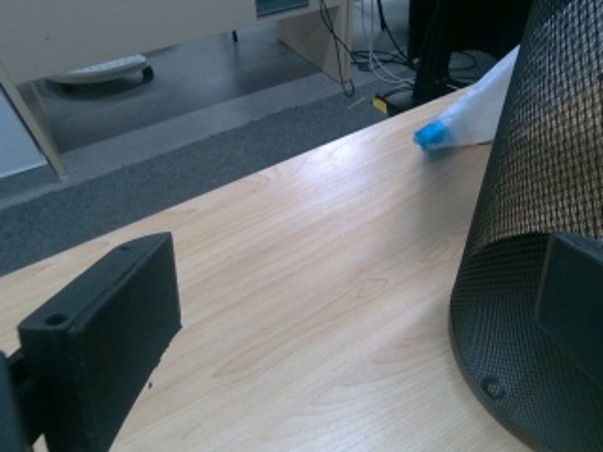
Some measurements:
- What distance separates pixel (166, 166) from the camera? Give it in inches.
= 55.3
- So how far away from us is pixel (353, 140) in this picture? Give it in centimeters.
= 47.9
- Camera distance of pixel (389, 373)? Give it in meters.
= 0.289
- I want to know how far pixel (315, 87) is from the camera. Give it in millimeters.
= 1746
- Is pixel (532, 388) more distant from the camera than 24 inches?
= no
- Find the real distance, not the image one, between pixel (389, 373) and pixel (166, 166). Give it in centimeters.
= 126.7
